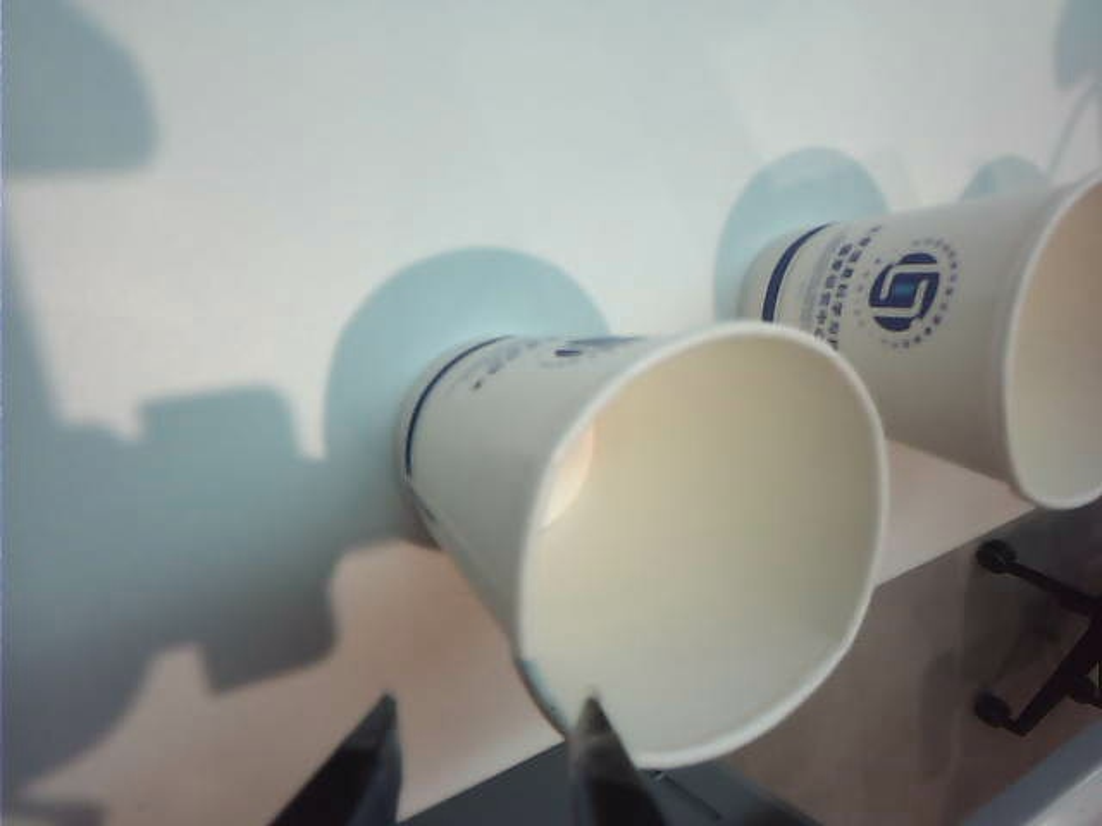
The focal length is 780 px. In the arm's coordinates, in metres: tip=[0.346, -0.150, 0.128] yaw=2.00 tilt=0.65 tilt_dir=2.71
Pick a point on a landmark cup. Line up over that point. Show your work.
Landmark cup: pixel (965, 336)
Where the gripper would land: (319, 544)
Offset right in the image ≈ 0.112 m
Offset up in the image ≈ 0.049 m
Image right, in the arm's axes = (cos(yaw), sin(yaw)) = (cos(2.00), sin(2.00)) = (-0.416, 0.909)
Image up, in the arm's axes = (-sin(yaw), cos(yaw)) = (-0.909, -0.416)
Move = offset right × image right + offset up × image up = 0.112 × (-0.416, 0.909) + 0.049 × (-0.909, -0.416) = (-0.091, 0.081) m
Goal = tip + move = (0.346, -0.150) + (-0.091, 0.081) = (0.255, -0.069) m
Distance to move = √((-0.091)² + 0.081²) = 0.122 m
Lined up before the move (within 0.02 m)? 0.122 ≥ 0.02, so no
